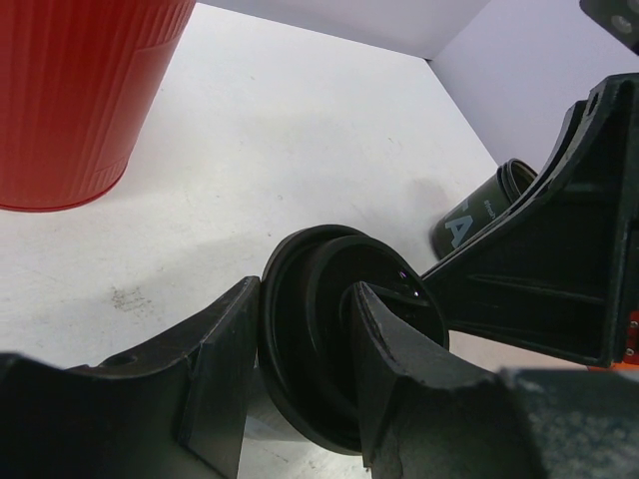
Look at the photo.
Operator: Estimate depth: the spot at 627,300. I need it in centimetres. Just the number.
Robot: 13.0
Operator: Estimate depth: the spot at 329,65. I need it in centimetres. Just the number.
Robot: 40.9
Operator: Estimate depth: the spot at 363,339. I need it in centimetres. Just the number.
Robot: 9.7
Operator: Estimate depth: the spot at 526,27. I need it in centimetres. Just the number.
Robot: 64.5
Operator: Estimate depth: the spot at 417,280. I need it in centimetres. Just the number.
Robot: 16.8
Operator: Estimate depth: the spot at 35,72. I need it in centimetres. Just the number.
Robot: 13.7
